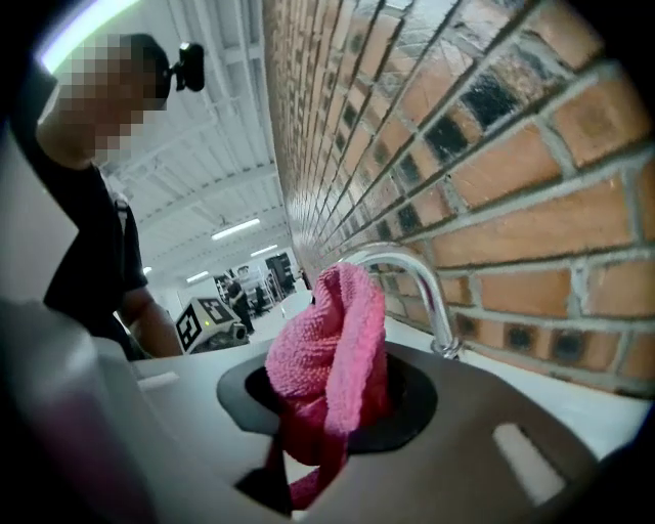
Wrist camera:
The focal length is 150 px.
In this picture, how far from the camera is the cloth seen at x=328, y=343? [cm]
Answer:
6.6 cm
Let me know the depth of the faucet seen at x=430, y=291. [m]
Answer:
0.142 m
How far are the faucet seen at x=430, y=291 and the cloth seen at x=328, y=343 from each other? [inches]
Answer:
5.1 in
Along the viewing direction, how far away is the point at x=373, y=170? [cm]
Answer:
26.5 cm
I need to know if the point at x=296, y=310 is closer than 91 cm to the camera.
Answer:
No
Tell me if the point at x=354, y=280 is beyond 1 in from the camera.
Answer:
Yes
